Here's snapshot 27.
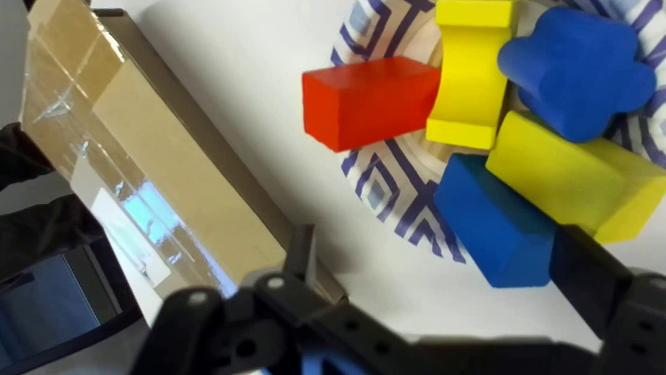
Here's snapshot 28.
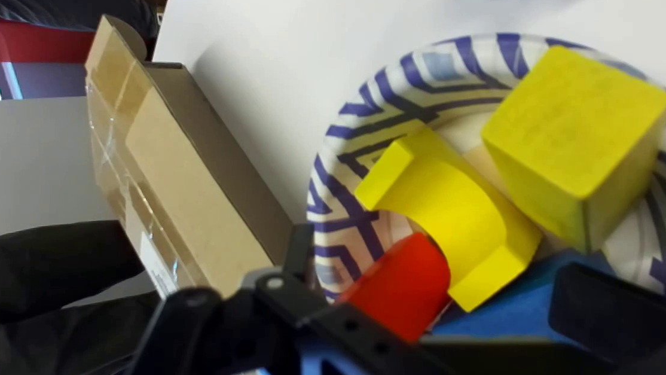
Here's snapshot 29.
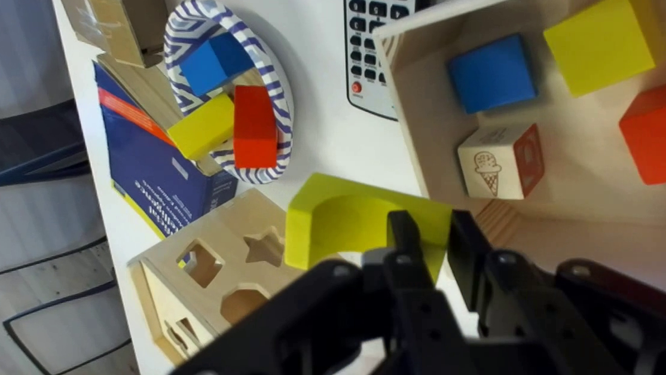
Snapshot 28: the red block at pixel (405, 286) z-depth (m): 0.17
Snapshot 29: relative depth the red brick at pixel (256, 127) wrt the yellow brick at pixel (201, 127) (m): -0.07
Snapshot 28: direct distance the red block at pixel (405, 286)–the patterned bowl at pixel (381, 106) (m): 0.07
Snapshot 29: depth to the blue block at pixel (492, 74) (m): 0.21
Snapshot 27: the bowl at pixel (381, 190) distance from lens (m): 0.23
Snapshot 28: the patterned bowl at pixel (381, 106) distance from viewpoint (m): 0.16
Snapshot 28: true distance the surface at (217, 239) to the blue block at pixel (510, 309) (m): 0.14
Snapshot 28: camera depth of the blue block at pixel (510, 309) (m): 0.15
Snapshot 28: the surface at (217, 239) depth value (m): 0.22
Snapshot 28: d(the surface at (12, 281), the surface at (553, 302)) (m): 1.09
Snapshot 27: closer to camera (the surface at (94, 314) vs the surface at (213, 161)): surface at (213, 161)
